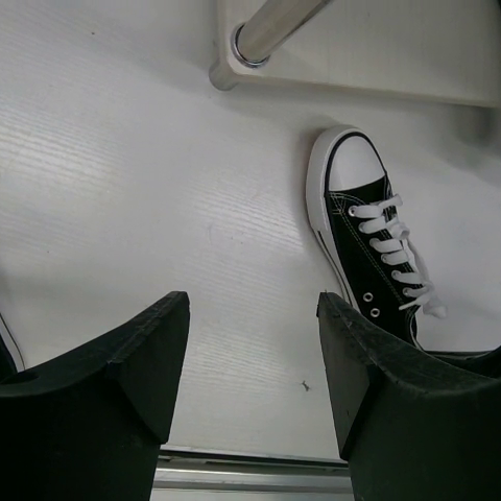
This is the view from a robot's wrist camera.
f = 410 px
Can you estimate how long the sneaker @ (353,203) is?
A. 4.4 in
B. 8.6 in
B

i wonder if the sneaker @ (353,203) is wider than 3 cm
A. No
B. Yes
B

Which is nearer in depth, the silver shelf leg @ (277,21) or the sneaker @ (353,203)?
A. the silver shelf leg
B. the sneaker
A

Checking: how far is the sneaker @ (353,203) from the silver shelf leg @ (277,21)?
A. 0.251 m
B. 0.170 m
B

